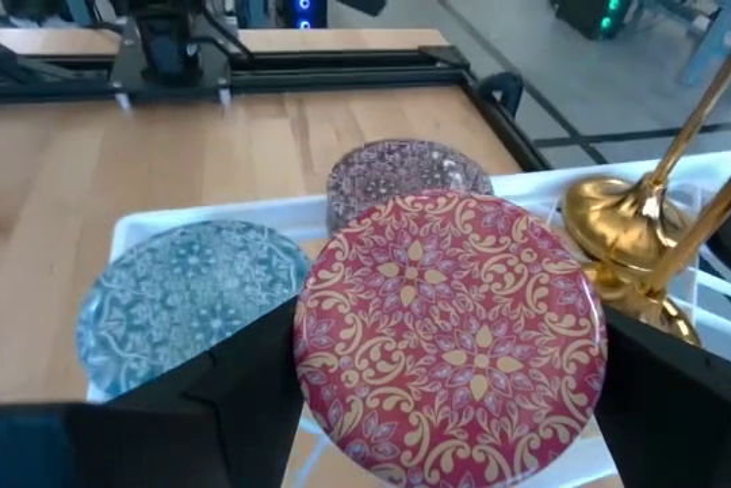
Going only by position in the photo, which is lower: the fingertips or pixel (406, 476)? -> pixel (406, 476)
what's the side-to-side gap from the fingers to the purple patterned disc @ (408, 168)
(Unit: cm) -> left: 1.0
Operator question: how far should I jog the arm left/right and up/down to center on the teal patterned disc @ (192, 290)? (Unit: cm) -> left: 6.7, up: 0.3
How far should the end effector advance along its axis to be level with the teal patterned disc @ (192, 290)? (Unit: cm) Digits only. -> 0.9
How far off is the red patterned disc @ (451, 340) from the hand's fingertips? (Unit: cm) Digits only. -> 2.6
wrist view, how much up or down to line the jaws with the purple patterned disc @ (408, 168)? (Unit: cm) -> up: 2.4
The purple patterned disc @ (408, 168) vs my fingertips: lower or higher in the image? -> higher
